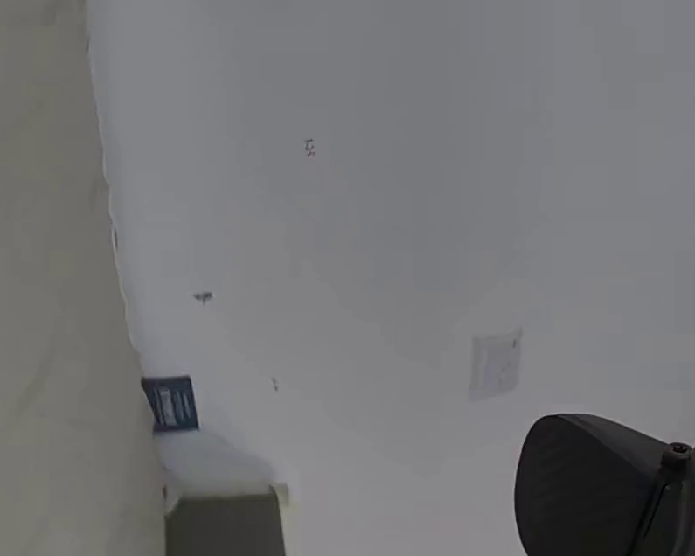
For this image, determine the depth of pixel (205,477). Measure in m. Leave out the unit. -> 1.39
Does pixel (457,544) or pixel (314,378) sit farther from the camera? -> pixel (457,544)
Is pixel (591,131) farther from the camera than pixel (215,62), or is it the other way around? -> pixel (591,131)
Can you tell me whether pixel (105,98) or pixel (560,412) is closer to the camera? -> pixel (105,98)
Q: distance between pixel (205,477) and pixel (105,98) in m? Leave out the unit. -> 1.10
